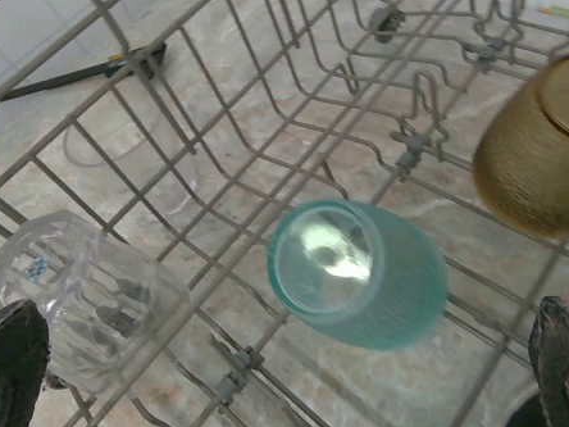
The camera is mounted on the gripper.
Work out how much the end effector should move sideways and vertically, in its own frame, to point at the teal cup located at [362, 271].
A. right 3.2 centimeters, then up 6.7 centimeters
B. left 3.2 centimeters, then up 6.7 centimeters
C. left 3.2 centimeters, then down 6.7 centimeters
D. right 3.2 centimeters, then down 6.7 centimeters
D
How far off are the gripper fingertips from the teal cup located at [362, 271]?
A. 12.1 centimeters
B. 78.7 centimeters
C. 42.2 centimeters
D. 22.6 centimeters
A
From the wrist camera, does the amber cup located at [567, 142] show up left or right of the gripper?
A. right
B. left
A
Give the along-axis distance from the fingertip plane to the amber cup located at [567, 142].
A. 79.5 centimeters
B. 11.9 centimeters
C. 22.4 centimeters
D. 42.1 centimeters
B
